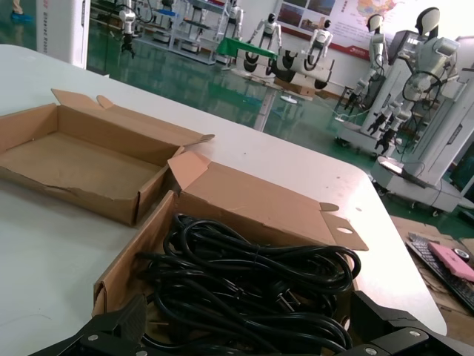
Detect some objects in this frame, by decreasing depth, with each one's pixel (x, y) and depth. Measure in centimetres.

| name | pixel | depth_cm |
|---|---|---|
| metal shelf rack | [180, 31] | 451.0 |
| humanoid robot | [234, 27] | 448.9 |
| humanoid robot | [271, 28] | 434.9 |
| humanoid robot | [321, 39] | 425.7 |
| humanoid robot | [378, 52] | 321.0 |
| humanoid robot | [433, 56] | 188.1 |
| open brown cardboard box | [306, 91] | 168.9 |
| black computer keyboard | [463, 290] | 102.6 |
| open brown cardboard box | [459, 321] | 93.3 |
| open brown cardboard box | [108, 159] | 48.9 |
| open brown cardboard box | [263, 212] | 42.5 |
| black power cable | [226, 293] | 27.9 |

